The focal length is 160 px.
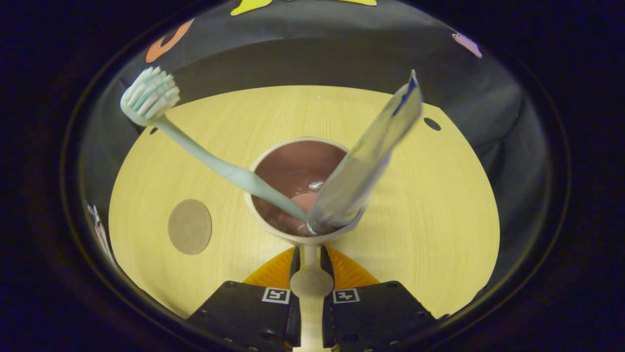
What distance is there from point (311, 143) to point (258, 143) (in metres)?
0.149

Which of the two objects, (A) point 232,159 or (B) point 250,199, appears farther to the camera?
(A) point 232,159

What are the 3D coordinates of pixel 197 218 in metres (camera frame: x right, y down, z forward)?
(-0.160, 0.060, 0.163)

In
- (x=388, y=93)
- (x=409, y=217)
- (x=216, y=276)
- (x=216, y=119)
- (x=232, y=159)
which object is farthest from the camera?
(x=388, y=93)

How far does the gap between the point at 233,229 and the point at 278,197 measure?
0.378 feet

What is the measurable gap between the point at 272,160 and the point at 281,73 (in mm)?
363

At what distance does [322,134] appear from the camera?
250mm

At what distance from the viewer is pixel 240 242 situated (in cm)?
15.5

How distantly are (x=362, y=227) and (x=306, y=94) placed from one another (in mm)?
343

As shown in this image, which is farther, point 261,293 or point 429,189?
point 429,189

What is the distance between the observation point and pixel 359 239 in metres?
0.164

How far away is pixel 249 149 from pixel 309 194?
5.36 inches

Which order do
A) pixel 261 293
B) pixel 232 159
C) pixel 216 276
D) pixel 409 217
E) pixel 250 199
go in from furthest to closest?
pixel 232 159 > pixel 409 217 > pixel 216 276 > pixel 250 199 > pixel 261 293

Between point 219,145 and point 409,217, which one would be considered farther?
point 219,145

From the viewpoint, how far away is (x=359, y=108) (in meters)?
0.297

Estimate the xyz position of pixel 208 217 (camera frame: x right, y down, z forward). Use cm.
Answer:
(-14.0, 5.5, 16.5)

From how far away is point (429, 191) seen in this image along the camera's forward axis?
0.644ft

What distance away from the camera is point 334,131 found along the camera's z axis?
25.4 cm

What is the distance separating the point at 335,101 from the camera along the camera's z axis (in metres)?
0.310

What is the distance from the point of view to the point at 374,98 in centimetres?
32.8

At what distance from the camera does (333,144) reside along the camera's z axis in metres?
0.114

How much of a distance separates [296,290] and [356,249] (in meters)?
0.113

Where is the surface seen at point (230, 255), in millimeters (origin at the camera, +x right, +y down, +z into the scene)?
(-100, 101, 144)
